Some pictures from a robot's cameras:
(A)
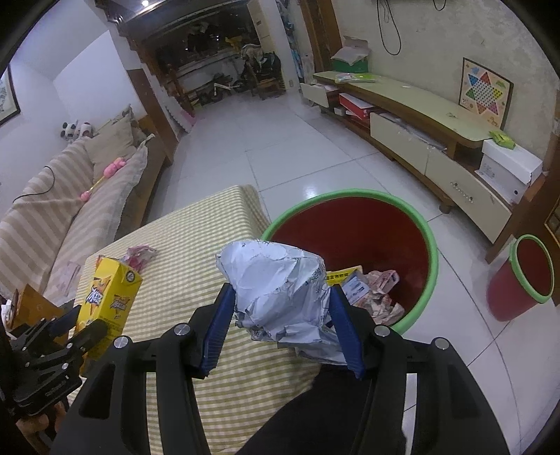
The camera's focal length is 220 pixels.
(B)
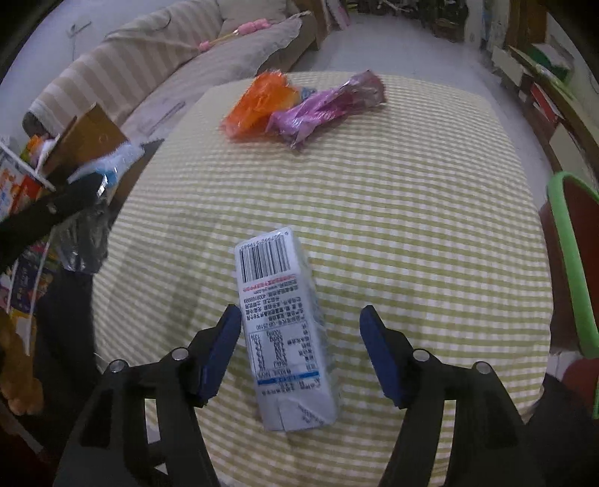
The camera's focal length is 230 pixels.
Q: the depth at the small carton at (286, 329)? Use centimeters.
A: 10.5 centimeters
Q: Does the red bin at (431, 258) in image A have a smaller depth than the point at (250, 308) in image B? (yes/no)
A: no
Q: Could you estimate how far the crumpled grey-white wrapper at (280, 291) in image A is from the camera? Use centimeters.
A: 9.7 centimeters
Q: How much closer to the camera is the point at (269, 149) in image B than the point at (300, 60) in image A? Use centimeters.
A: 197.8 centimeters
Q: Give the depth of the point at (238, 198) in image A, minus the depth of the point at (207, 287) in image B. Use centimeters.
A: 25.7 centimeters
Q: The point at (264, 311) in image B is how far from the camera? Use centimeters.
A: 11.1 centimeters
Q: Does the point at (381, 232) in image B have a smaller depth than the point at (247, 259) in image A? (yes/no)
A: no
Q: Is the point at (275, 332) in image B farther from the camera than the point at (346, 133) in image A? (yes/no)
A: no
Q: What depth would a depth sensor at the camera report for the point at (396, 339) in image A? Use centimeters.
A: 6.4 centimeters
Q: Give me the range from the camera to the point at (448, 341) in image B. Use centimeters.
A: 12.7 centimeters
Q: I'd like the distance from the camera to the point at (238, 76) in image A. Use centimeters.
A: 345.5 centimeters
